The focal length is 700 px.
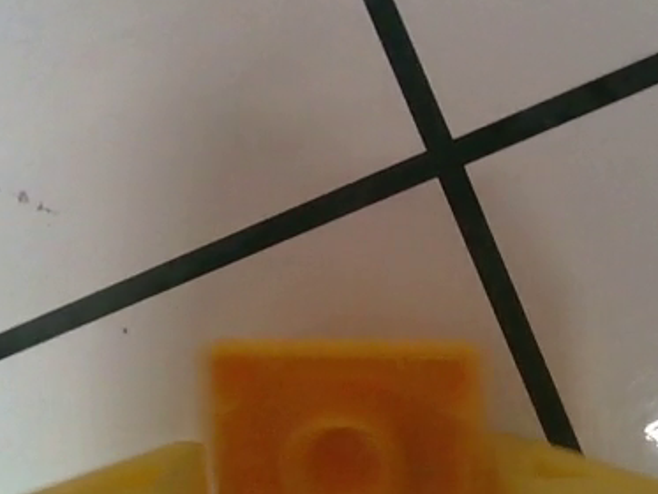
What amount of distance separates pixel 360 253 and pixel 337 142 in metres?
0.02

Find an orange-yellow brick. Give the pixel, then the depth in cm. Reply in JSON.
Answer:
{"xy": [343, 477], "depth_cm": 8.0}

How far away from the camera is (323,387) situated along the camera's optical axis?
0.08 meters

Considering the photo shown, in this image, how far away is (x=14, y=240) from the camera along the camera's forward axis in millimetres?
106

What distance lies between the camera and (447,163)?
9.7cm

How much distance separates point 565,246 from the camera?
9.7 cm

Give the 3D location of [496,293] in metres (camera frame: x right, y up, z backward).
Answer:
(0.024, -0.007, -0.099)

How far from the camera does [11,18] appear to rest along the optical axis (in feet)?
0.33

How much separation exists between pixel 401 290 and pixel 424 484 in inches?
1.15

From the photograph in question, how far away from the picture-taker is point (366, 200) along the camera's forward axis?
0.10 m

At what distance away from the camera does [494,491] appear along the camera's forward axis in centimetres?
8.0

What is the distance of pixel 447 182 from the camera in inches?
3.85

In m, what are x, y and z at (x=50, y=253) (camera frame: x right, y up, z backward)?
(-0.042, -0.001, -0.106)

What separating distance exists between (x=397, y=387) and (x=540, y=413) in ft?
0.10

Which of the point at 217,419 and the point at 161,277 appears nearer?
the point at 217,419

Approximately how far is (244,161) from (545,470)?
0.186 feet

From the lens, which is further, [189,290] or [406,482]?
[189,290]
